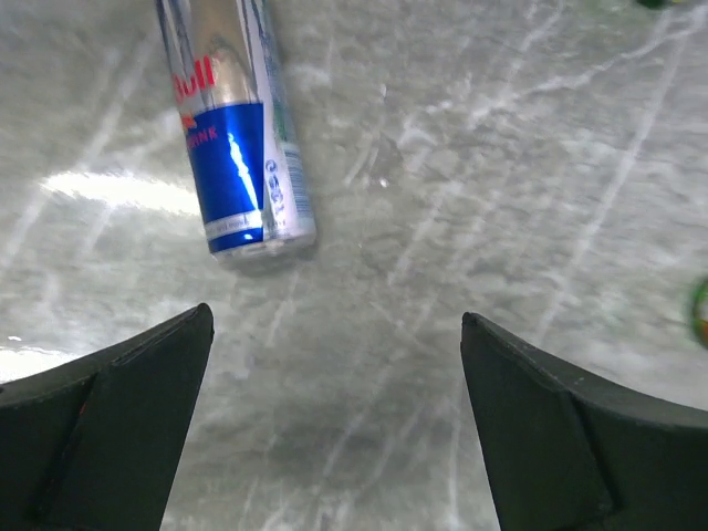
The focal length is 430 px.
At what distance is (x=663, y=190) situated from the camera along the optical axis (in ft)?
1.009

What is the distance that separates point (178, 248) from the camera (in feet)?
0.757

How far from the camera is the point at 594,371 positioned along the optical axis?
291 mm

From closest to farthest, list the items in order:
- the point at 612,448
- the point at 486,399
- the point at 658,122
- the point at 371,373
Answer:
the point at 612,448
the point at 486,399
the point at 371,373
the point at 658,122

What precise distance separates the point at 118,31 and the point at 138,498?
0.754ft

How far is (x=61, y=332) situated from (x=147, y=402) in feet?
0.489

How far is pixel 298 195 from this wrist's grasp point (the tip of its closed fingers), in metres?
0.073

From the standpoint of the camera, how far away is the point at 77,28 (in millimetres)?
221

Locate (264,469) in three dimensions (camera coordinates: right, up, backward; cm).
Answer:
(-4.9, -11.2, -23.9)

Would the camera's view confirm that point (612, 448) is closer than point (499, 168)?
Yes

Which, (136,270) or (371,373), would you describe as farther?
(371,373)

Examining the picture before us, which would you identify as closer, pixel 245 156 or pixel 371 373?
pixel 245 156

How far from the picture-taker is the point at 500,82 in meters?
0.278

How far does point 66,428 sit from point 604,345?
1.025 feet

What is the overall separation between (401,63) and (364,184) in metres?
0.079

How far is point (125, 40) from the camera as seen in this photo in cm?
22.6

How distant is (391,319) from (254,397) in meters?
0.089

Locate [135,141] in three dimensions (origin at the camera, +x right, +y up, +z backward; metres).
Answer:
(-0.114, 0.067, -0.226)

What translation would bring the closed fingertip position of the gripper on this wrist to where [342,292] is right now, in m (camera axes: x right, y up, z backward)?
(0.000, 0.004, -0.102)

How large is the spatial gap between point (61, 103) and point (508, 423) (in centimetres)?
25.0

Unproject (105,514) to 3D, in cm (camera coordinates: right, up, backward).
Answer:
(-5.1, -5.1, -8.8)

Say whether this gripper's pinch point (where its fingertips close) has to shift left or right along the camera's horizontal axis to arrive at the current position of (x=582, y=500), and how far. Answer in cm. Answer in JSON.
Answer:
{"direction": "right", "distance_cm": 4.4}

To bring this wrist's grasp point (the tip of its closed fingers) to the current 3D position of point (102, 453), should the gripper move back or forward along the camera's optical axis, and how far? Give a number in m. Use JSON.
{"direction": "back", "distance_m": 0.064}

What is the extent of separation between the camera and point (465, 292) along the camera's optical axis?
10.60 inches

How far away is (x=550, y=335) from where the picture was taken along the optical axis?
0.929ft

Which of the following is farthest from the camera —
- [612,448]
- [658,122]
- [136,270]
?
[658,122]

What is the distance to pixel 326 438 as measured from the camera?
0.812 feet
